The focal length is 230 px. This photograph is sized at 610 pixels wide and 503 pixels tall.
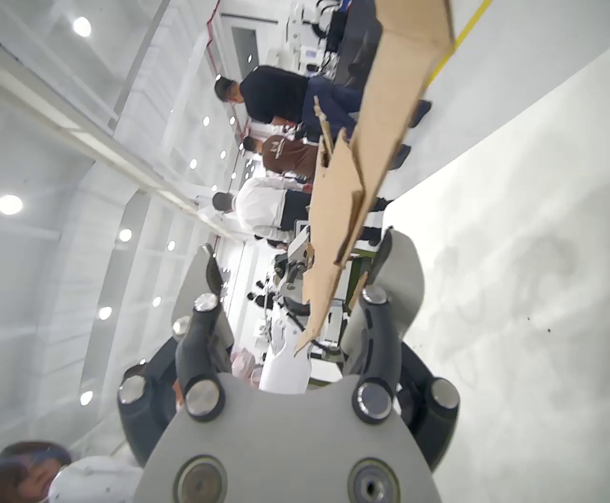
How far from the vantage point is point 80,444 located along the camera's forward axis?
11.443 feet

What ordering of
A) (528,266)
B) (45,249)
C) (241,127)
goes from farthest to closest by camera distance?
(241,127)
(45,249)
(528,266)

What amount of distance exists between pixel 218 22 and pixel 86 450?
8709mm

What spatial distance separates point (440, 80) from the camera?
5.334 feet

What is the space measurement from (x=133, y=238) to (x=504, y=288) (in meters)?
5.483

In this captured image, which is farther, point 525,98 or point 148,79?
point 148,79

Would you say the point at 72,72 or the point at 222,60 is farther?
the point at 222,60

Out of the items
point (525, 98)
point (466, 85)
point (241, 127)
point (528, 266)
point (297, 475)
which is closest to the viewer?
point (297, 475)

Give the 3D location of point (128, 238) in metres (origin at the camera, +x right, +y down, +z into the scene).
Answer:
(-3.319, -0.068, 4.430)

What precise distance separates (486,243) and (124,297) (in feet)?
18.008

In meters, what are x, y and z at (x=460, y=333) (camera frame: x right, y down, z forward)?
(0.247, 0.137, 0.328)

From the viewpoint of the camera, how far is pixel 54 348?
317.3 cm

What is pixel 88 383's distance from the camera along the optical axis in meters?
3.802

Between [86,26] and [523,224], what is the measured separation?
15.964 ft

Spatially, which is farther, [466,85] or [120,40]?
[120,40]

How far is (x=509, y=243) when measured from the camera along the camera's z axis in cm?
27.1

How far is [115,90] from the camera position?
335.2 cm

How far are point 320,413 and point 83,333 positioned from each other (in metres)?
5.261

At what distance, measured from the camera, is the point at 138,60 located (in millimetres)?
3584

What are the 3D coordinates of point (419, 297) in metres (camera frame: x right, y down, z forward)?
(0.049, 0.022, 0.089)

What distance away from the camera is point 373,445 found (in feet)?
0.165

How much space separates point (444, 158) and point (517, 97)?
1.764 feet

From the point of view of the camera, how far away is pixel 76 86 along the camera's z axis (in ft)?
9.309
